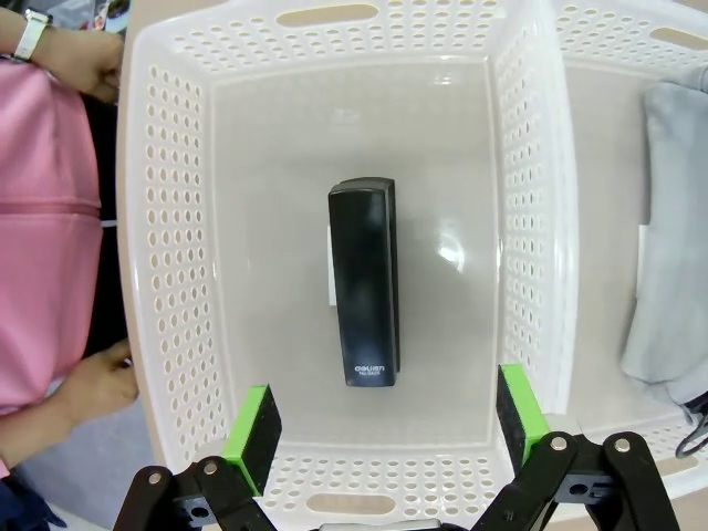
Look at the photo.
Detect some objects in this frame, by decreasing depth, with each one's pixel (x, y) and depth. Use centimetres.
- white plastic basket: [243, 115]; 24.3 cm
- gray folded cloth: [666, 349]; 19.9 cm
- white plastic basket: [612, 56]; 19.6 cm

